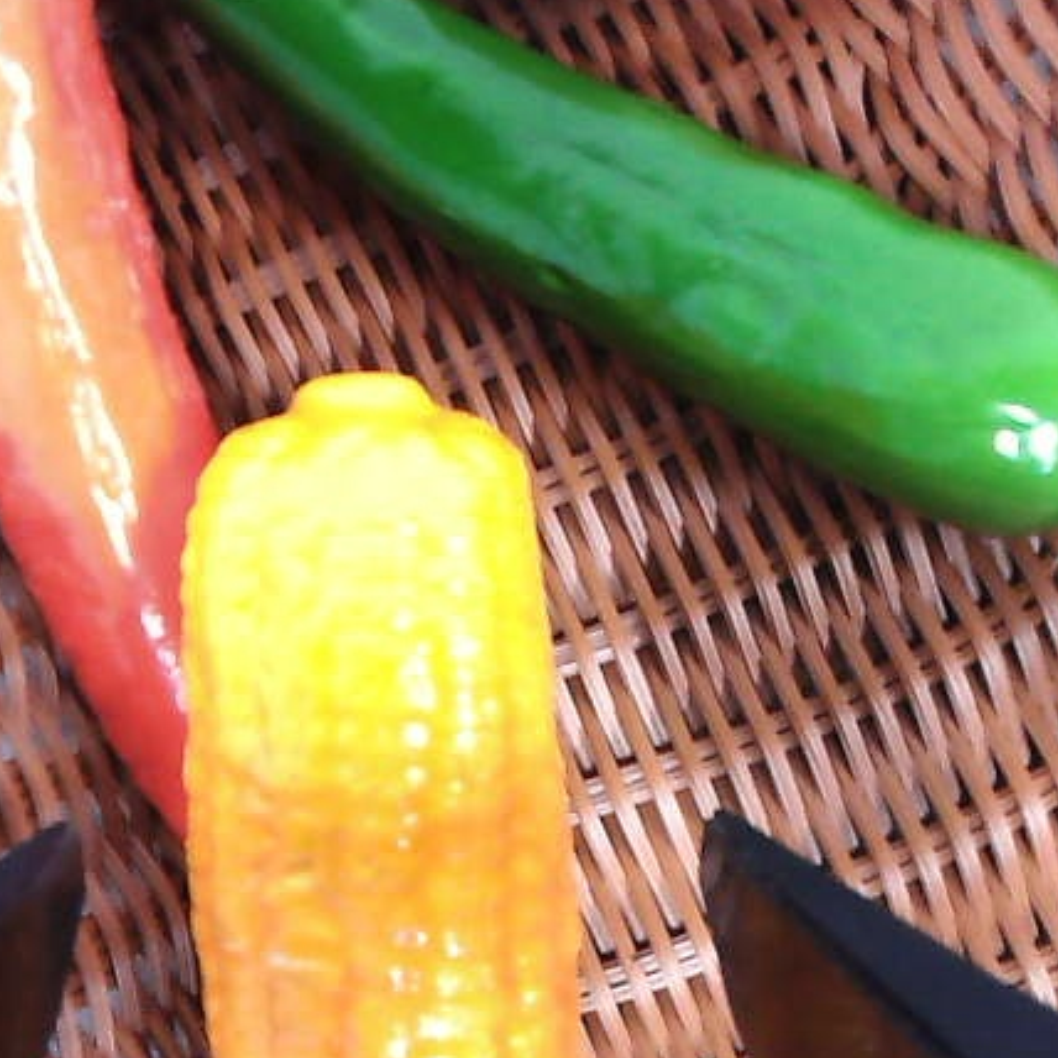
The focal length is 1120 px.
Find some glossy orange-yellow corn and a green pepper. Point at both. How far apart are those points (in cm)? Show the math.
Glossy orange-yellow corn: pixel (379, 799), depth ≈ 12.3 cm
Green pepper: pixel (700, 258), depth ≈ 13.9 cm
Gap in the image plane ≈ 7.5 cm
Depth gap = 13.9 - 12.3 = 1.6 cm
Straight-line distance = √(gap in the image plane² + depth gap²) = √(7.5² + 1.6²) = 7.7 cm
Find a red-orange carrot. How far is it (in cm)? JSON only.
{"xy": [21, 302], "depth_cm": 13.9}
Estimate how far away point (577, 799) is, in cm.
17.2
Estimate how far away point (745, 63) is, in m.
0.163
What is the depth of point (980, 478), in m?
0.131
